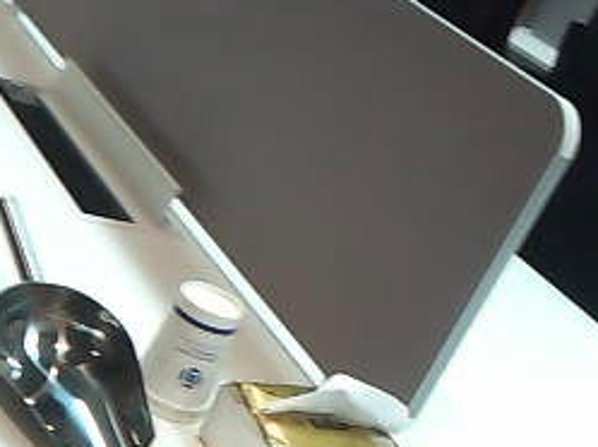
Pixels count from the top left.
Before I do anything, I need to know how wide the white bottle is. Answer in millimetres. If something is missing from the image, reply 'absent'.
About 55 mm.
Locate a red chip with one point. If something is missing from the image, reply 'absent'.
absent
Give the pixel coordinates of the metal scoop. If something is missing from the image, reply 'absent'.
column 66, row 378
